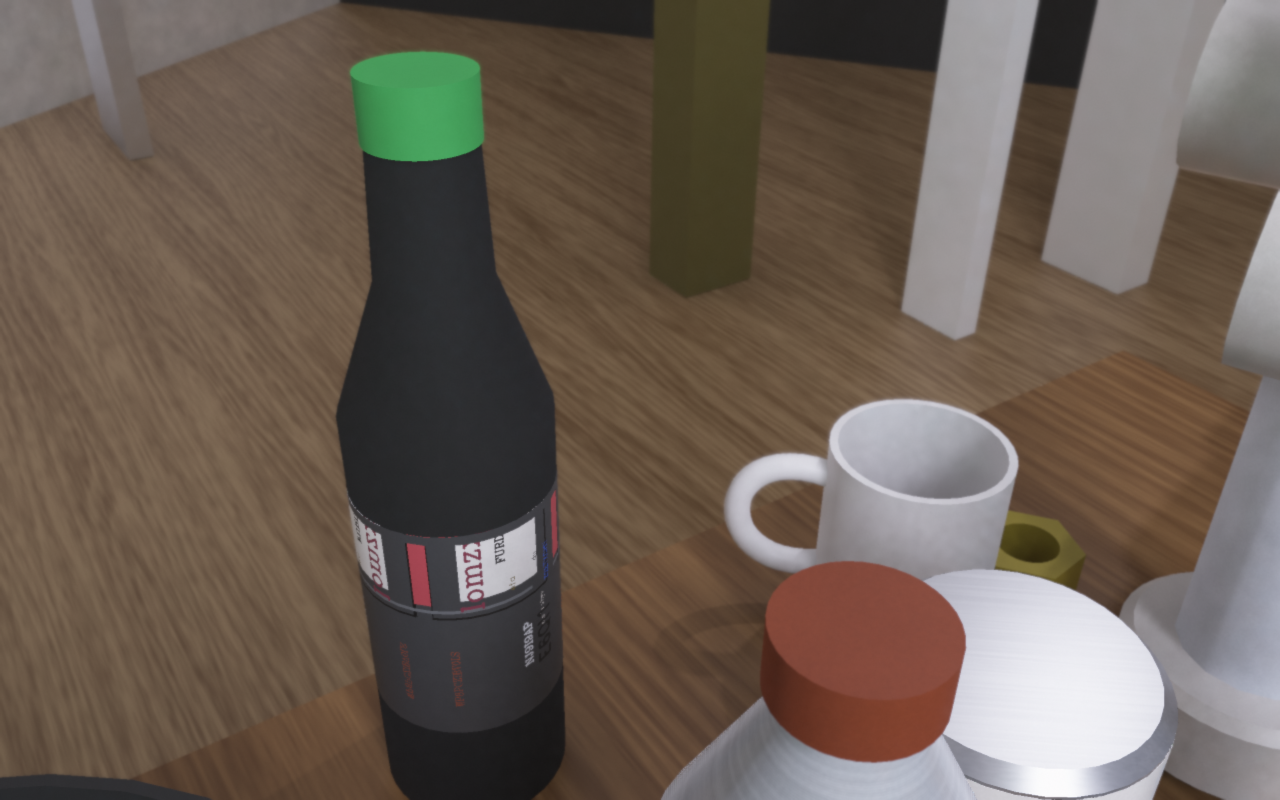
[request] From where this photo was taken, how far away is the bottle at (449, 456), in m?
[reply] 0.291 m.
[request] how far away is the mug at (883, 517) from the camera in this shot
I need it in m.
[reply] 0.392 m.
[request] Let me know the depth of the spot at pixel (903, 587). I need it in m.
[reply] 0.180 m.
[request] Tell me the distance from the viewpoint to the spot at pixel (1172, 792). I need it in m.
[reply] 0.376 m.
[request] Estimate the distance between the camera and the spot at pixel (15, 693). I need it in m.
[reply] 1.209 m.
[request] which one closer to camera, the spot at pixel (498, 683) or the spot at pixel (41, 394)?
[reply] The spot at pixel (498, 683).
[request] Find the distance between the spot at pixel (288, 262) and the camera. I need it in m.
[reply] 2.113 m.
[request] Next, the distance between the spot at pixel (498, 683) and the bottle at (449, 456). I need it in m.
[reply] 0.083 m.
